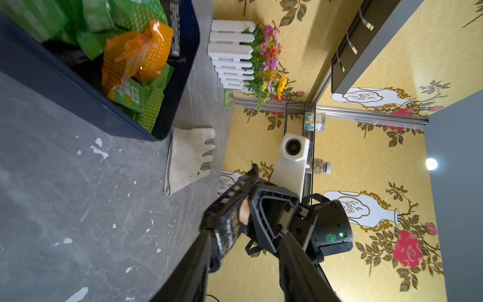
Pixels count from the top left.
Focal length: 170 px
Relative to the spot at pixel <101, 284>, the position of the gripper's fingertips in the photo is higher.
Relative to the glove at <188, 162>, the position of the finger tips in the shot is lower.
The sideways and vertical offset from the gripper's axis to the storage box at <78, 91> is 11.6 cm left and 6.7 cm up.
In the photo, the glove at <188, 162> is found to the left of the gripper.
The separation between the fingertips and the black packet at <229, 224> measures 2.5 cm.
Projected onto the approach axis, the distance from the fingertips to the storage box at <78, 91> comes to 6.0 cm.
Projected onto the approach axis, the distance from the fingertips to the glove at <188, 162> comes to 27.9 cm.
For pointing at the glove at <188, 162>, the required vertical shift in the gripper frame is down.
